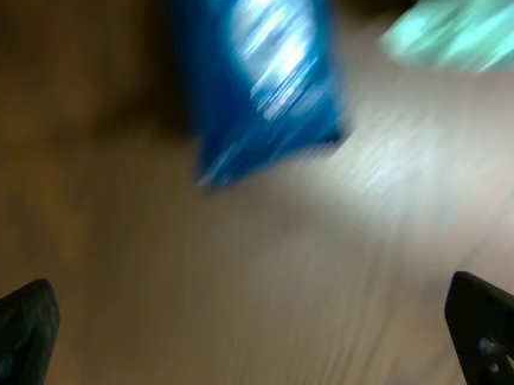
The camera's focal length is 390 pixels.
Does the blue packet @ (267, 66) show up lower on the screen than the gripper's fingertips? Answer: No.
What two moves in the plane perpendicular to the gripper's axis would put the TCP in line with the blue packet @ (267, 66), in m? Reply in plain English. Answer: Go 0.007 metres to the right and 0.050 metres up.
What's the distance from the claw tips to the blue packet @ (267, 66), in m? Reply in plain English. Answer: It measures 0.074 metres.
